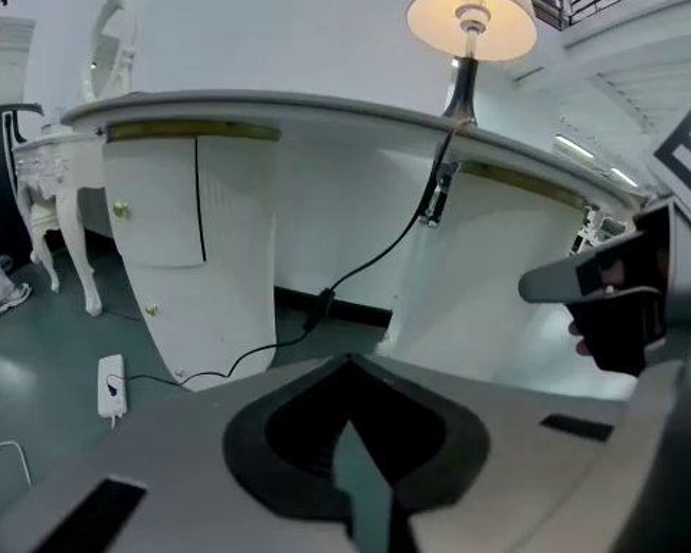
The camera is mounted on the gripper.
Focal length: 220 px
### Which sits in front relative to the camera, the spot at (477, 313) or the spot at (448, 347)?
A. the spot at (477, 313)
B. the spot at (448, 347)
A

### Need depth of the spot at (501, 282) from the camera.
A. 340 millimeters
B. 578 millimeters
A

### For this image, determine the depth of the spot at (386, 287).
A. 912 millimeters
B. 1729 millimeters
A

